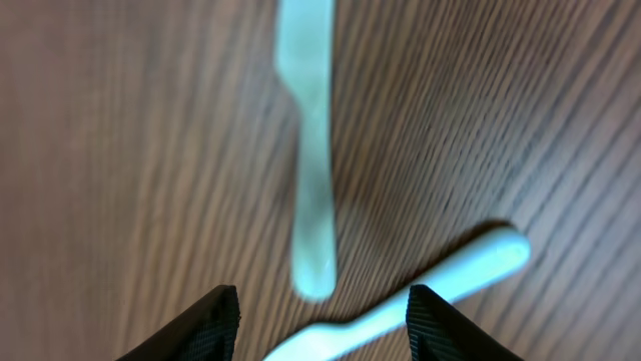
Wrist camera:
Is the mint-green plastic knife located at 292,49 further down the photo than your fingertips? no
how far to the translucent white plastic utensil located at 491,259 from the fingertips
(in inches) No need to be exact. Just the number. 4
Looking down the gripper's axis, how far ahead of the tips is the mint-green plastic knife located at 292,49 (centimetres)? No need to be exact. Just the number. 7
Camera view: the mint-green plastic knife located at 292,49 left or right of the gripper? left
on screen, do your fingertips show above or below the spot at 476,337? above
